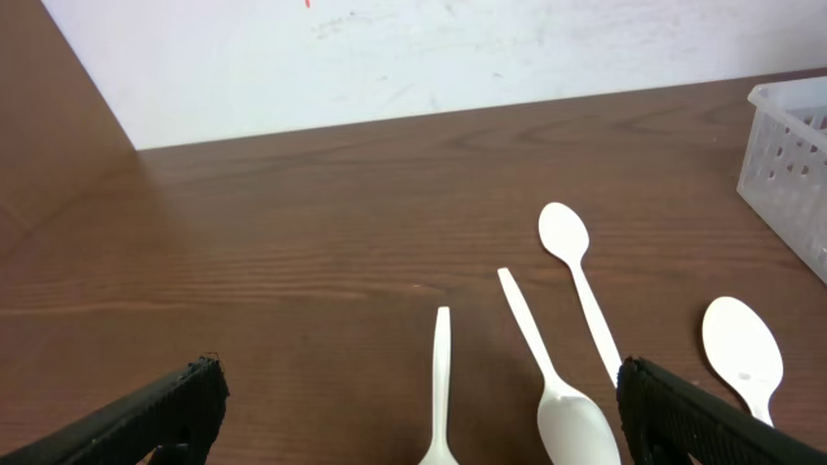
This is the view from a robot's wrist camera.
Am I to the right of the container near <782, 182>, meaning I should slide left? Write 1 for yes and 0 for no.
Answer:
0
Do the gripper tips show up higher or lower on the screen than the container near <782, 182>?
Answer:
lower
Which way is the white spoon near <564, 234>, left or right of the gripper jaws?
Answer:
right
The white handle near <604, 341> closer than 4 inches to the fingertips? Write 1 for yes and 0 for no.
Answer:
0
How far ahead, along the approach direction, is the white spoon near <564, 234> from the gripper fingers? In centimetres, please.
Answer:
roughly 24.2 centimetres
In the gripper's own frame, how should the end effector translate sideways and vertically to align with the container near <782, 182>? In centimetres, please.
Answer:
right by 26.6 centimetres, then down by 2.8 centimetres
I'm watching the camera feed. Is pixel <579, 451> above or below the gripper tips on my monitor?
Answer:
below
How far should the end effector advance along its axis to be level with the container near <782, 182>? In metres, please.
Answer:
roughly 0.217 metres
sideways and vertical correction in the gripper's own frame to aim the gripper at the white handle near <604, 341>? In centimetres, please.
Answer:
right by 12.2 centimetres, then down by 11.0 centimetres
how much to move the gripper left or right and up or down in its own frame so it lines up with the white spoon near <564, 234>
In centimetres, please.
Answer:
right by 12.2 centimetres, then down by 8.2 centimetres
